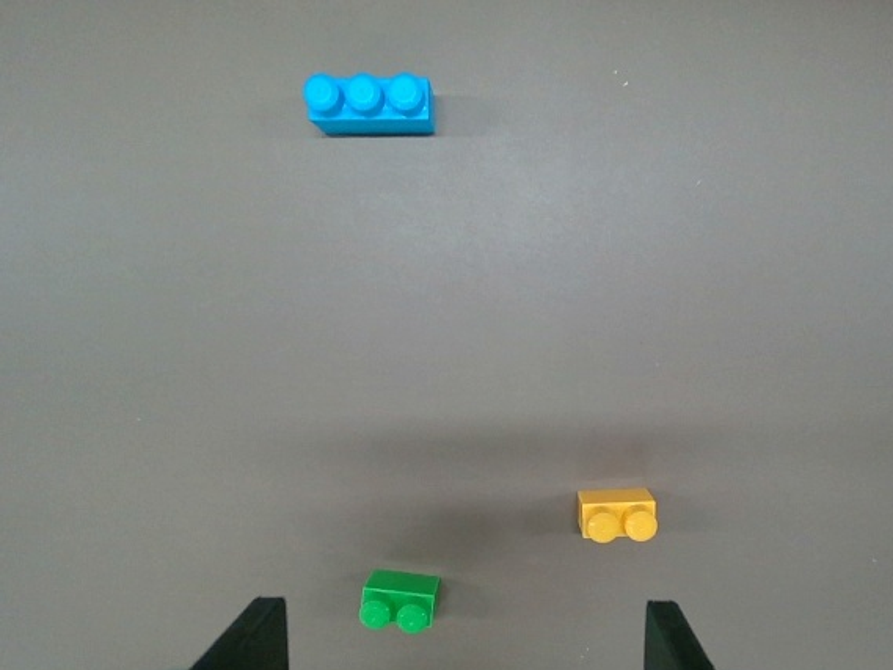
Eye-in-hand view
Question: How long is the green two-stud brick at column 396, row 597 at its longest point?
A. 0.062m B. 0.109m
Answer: A

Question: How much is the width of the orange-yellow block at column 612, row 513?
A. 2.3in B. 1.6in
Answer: B

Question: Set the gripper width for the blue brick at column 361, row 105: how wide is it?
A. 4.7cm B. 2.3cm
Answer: A

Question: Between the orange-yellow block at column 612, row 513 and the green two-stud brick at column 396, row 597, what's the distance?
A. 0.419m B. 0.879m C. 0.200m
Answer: C

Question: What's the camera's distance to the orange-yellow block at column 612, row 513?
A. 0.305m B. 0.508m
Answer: B

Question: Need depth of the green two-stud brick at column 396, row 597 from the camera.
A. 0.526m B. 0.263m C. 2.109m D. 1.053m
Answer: A

